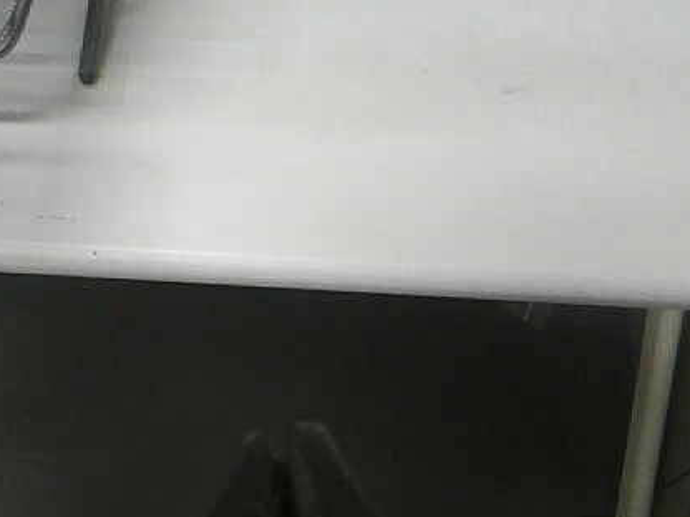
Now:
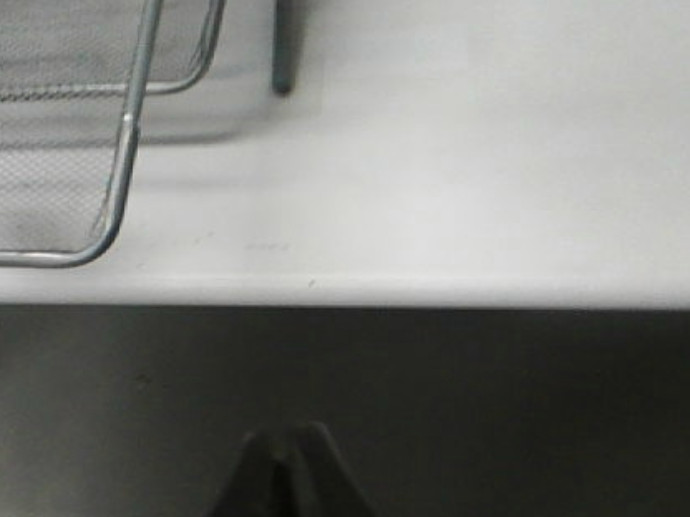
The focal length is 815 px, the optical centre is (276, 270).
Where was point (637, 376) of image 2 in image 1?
[406, 421]
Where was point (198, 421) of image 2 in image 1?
out of view
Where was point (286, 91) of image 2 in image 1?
[90, 81]
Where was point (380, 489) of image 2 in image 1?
out of view
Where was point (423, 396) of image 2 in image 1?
[212, 434]
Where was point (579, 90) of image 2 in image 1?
[349, 110]
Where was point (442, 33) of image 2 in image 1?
[238, 50]
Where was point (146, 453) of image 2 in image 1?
out of view
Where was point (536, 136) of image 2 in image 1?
[311, 144]
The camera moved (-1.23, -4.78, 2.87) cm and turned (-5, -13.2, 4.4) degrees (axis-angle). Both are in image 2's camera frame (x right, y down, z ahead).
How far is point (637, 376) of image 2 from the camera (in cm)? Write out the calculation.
Match in image 1: (406, 421)
Lens distortion: small
Without the rotation = (406, 421) rotated by (5, 13.2, -4.4) degrees = (616, 337)
Shift in y = 337 − 376 = -39 px
Pixels from centre = 337 − 270 = 67 px
Depth = (focal length × move down − pixels from centre × move ahead) / shift = (815 × (-4.78) − 67 × 2.87) / (-39) = (-3895.7 − 192.29) / (-39) = -4087.99 / (-39) = 104.8 cm
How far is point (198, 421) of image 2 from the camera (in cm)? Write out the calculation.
Match in image 1: out of view, so can't triangulate
Depth by eye ≈ 119.0 cm
